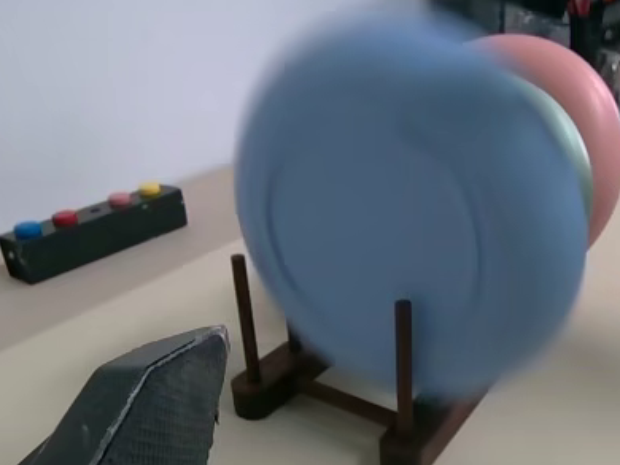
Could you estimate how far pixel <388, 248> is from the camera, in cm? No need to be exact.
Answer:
27
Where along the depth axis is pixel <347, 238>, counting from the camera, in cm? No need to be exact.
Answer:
29
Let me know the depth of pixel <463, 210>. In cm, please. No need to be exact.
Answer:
24
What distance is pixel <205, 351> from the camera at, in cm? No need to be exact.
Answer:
9
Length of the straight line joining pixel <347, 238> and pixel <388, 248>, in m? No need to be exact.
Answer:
0.02
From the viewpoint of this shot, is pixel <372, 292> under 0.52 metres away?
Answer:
yes
